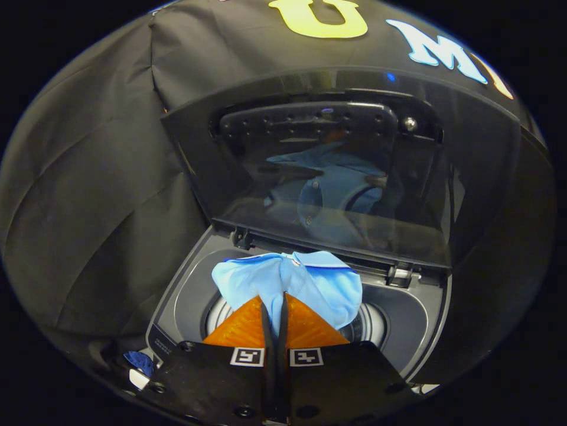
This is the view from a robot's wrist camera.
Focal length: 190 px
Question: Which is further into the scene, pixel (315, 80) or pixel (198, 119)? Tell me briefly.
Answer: Farther: pixel (198, 119)

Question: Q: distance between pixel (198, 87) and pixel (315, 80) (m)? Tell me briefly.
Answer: Just about 0.586m.

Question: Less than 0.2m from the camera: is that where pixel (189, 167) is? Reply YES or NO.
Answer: NO

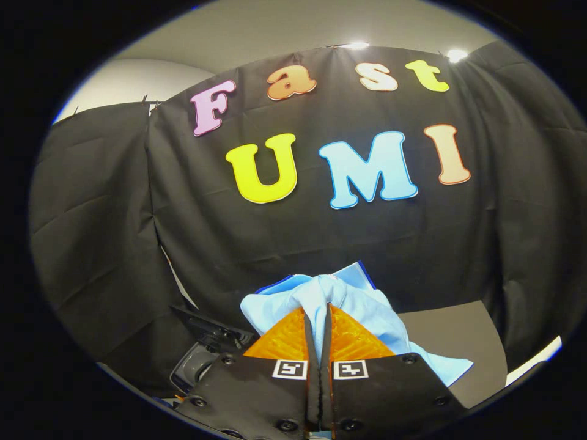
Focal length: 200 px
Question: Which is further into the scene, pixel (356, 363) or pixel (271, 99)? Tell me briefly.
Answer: Farther: pixel (271, 99)

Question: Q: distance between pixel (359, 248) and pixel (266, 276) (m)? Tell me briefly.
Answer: Just about 0.453m.

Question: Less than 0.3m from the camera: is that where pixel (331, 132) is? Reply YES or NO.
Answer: NO

